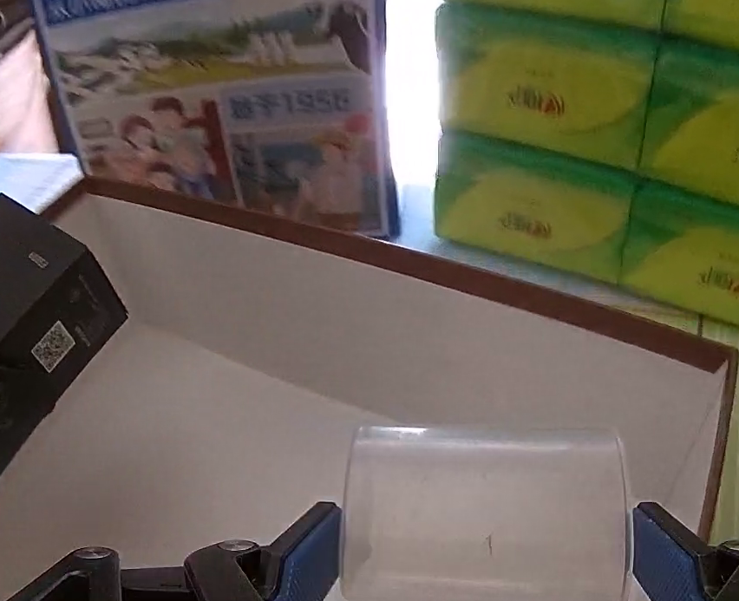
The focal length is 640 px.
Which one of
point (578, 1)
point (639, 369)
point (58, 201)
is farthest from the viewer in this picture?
point (58, 201)

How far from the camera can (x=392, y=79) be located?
14.63 inches

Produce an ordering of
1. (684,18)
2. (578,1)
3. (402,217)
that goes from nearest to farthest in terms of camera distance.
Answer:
(684,18)
(578,1)
(402,217)

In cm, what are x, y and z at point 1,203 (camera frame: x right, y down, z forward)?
(-16.2, -4.5, 24.9)

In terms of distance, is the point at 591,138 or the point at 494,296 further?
the point at 591,138

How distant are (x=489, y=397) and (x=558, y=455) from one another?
158 mm

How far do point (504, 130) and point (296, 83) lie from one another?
0.127m

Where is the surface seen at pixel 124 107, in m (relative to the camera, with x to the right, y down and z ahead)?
(-0.162, -0.126, 0.388)

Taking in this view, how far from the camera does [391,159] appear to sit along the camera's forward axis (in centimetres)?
40.6

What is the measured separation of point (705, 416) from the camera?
0.212 m

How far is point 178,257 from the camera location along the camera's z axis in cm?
33.1

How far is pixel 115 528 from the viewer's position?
30.4 centimetres

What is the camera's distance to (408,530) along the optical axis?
124mm

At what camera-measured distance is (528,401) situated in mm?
270

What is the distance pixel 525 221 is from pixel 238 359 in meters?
0.193

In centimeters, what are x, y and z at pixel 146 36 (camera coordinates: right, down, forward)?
(-14.0, -15.9, 35.5)

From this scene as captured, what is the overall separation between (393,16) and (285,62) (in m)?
0.067

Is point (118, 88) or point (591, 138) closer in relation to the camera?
point (591, 138)

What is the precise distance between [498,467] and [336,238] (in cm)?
16.0

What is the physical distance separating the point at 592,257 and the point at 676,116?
10.9cm

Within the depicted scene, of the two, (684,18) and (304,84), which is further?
(304,84)

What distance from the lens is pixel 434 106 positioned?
0.388 meters

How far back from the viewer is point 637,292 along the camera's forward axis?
1.242 ft
